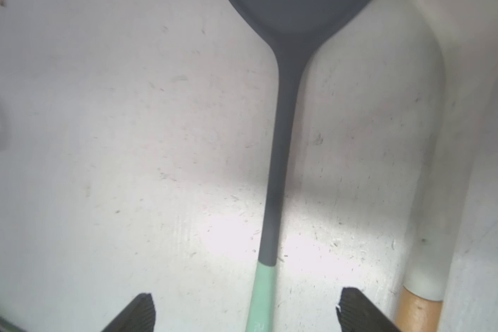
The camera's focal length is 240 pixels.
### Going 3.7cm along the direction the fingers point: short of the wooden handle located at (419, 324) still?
No.

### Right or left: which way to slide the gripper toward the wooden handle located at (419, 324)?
Right.

